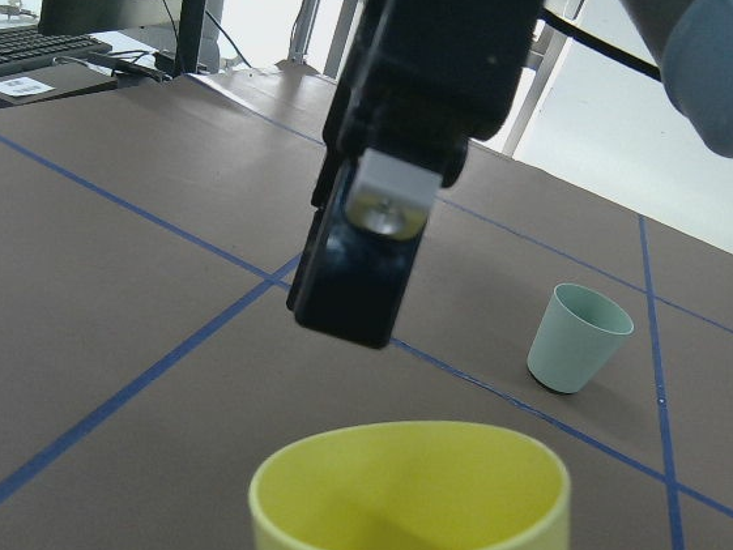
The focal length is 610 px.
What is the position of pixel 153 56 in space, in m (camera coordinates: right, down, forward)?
(-0.392, -0.401, 1.126)

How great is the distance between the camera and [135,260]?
54.2 cm

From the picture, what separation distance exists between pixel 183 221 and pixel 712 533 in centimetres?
55.4

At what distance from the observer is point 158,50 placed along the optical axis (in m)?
1.206

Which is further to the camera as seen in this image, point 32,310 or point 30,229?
point 30,229

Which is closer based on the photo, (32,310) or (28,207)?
(32,310)

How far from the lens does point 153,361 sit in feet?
1.460

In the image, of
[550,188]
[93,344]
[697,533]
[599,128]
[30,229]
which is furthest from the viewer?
[599,128]

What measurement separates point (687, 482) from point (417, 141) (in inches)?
19.84

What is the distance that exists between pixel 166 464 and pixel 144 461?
13 mm

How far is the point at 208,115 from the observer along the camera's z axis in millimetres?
902

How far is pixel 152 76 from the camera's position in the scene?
1061 mm

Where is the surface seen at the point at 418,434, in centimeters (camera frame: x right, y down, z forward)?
(1.4, 4.4, 16.7)

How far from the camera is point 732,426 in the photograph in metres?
0.628

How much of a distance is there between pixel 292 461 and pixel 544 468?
6.3 centimetres

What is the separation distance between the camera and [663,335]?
2.498 ft

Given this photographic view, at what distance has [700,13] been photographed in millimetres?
222

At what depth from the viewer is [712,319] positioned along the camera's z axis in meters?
0.862

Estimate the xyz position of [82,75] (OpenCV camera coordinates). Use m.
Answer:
(-0.455, -0.321, 0.981)

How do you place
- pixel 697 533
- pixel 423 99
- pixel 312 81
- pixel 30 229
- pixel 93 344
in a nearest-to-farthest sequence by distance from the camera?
pixel 423 99 → pixel 93 344 → pixel 697 533 → pixel 30 229 → pixel 312 81

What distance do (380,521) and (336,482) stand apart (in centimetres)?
1.7

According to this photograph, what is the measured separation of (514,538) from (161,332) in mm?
402

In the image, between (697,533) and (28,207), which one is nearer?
(697,533)
